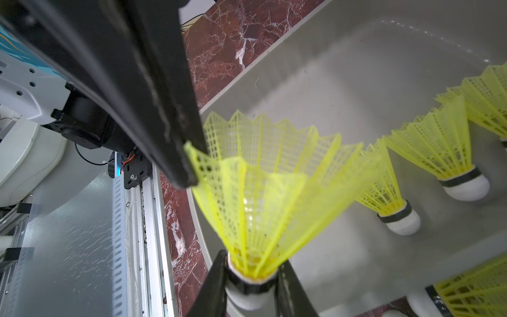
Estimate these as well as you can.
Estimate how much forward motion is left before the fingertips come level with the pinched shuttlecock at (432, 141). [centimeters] Around 7.4 centimeters.
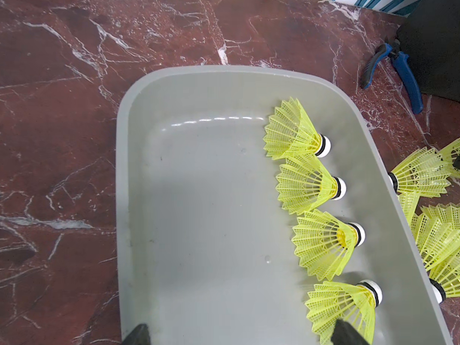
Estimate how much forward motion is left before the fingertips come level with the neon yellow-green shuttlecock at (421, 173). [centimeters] Around 22.6 centimeters.
